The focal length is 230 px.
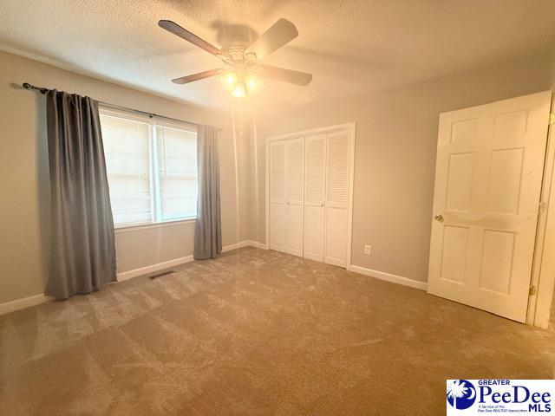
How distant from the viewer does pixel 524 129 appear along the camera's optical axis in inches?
80.4

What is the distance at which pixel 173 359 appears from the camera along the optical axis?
5.45ft

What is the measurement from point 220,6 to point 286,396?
2570 mm

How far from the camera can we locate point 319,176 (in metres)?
3.63

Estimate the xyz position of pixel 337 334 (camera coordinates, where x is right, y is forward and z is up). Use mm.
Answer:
(516, 1945, -1080)

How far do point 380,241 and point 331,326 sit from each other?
1506mm

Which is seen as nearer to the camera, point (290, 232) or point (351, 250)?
point (351, 250)

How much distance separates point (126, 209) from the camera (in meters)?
3.06

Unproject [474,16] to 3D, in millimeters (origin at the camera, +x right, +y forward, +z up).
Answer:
(1421, 1638, 1377)

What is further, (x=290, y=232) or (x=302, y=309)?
(x=290, y=232)

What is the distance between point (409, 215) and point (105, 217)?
373 cm

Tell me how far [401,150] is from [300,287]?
6.97 feet

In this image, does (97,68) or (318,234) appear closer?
(97,68)

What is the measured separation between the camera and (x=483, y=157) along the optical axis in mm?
2240

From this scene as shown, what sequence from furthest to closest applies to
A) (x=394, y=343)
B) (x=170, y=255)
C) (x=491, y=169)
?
(x=170, y=255)
(x=491, y=169)
(x=394, y=343)

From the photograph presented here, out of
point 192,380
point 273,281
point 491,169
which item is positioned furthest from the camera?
point 273,281

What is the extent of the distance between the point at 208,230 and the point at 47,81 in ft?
8.36

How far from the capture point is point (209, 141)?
3750 millimetres

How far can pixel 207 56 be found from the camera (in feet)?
7.20

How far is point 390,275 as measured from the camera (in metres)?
3.01

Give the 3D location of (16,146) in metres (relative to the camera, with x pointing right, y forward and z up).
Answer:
(-2.59, 2.26, 0.62)

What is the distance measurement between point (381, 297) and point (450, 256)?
871 millimetres

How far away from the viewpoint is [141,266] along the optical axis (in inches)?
126
